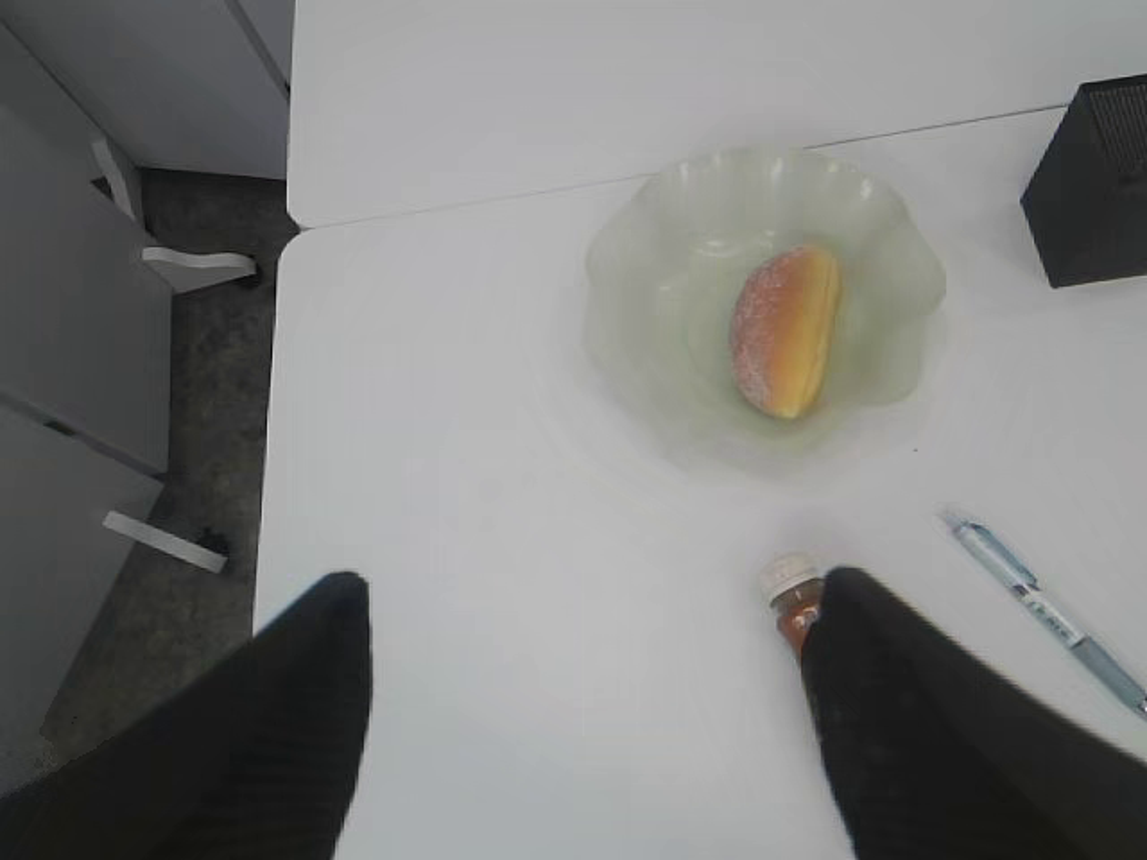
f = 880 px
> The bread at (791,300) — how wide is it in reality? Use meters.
about 0.059 meters
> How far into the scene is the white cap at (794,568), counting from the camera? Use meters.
about 0.491 meters
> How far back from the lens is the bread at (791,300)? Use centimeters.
about 53.1 centimeters
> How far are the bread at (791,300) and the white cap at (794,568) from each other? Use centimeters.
about 15.9 centimeters
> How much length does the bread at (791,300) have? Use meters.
about 0.110 meters
